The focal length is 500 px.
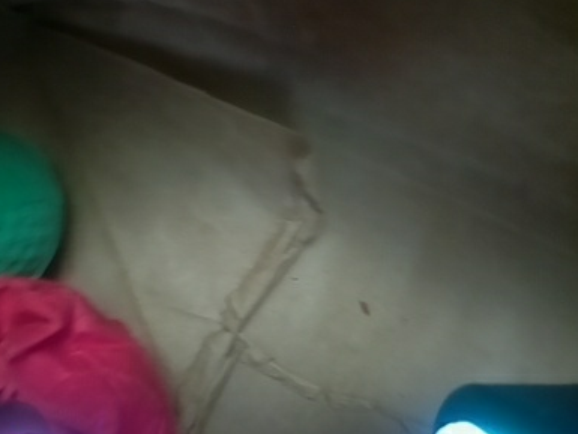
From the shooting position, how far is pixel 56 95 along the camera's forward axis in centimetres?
13.2

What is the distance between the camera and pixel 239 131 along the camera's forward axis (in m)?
0.140

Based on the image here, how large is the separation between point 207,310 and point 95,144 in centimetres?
5.5

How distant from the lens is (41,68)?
130 mm

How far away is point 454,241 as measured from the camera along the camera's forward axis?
0.476 ft

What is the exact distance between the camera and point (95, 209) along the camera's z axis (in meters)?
0.132

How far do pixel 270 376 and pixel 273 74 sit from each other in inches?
3.22

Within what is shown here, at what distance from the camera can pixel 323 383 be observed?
135mm

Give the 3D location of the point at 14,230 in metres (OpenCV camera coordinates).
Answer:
(-0.059, 0.002, 0.101)

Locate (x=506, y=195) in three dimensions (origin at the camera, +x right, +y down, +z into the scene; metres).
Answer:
(0.061, -0.006, 0.145)

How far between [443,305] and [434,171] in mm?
37

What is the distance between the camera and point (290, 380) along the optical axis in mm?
134

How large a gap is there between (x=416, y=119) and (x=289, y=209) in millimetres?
41

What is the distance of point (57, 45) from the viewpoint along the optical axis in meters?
0.132

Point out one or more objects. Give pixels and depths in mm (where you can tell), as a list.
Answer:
- red paper [60,374]
- brown paper bag [398,238]: 143 mm
